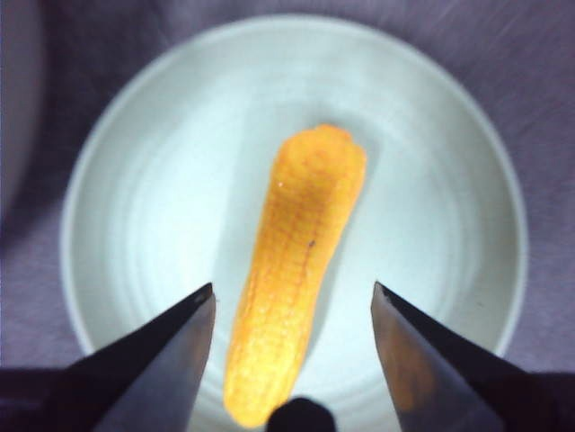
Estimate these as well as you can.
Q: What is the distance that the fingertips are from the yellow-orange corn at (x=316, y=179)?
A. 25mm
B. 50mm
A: B
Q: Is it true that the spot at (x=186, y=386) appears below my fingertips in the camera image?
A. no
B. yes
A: B
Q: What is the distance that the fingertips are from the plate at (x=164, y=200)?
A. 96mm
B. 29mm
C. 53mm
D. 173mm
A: A
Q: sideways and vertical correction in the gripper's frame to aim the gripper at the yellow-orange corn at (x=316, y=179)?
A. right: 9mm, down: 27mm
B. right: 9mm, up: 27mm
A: B
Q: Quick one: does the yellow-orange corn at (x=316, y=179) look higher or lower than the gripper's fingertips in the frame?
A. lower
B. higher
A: B
